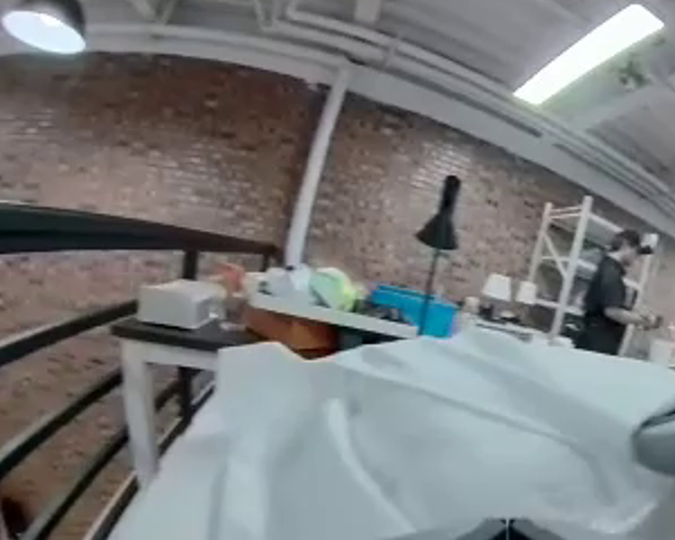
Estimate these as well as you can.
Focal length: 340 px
<question>i need the depth for pixel (574, 59)
Give it in metres.</question>
<answer>1.51</answer>
<question>i need the depth for pixel (255, 302)
Give it in metres.</question>
<answer>0.80</answer>
<question>i need the depth for pixel (365, 203)
Give it in metres.</question>
<answer>3.01</answer>
